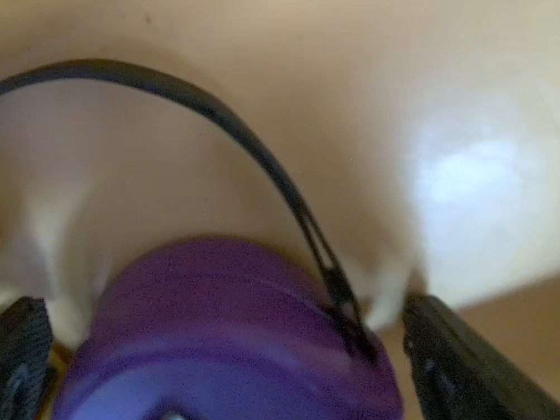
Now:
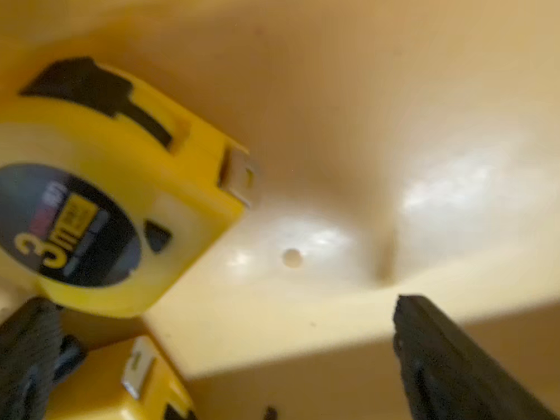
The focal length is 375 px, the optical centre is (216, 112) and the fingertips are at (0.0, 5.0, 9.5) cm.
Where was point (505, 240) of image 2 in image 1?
[434, 235]
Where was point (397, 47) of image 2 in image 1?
[299, 28]
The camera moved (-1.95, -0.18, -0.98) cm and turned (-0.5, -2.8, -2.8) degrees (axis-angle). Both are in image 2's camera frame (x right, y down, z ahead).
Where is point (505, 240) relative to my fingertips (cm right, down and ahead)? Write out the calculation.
Same point in image 1: (434, 235)
Lens distortion: small
Without the rotation = (434, 235) rotated by (0.5, 2.8, 2.8) degrees = (452, 246)
Disparity in x = 452 - 505 = -53 px
Pixels from centre = 452 - 216 = 236 px
Depth = (focal length * move right - pixels from centre * move ahead) / disparity = (375 * (-1.95) - 236 * (-0.98)) / (-53) = (-731.25 - (-231.28)) / (-53) = -499.97 / (-53) = 9.4 cm
Right of the camera: about 7.3 cm
Down from the camera: about 3.0 cm
From the fingertips = (right, down, depth) - fingertips = (7.3, 3.0, 9.4) - (0.0, 5.0, 9.5) = (7.3, -2.0, -0.1) cm
Between the fingers? no
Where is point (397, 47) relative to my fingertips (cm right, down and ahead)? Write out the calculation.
Same point in image 1: (299, 28)
Lens distortion: small
Without the rotation = (299, 28) rotated by (0.5, 2.8, 2.8) degrees = (323, 28)
Disparity in x = 323 - 397 = -74 px
Pixels from centre = 323 - 216 = 107 px
Depth = (focal length * move right - pixels from centre * move ahead) / disparity = (375 * (-1.95) - 107 * (-0.98)) / (-74) = (-731.25 - (-104.86)) / (-74) = -626.39 / (-74) = 8.5 cm
Right of the camera = (x - centre x) * depth / focal length = (397 - 216) * 8.5 / 375 = 4.1 cm
Down from the camera = (y - centre y) * depth / focal length = (47 - 112) * 8.5 / 375 = -1.5 cm
From the fingertips = (right, down, depth) - fingertips = (4.1, -1.5, 8.5) - (0.0, 5.0, 9.5) = (4.1, -6.5, -1.0) cm
Between the fingers? no
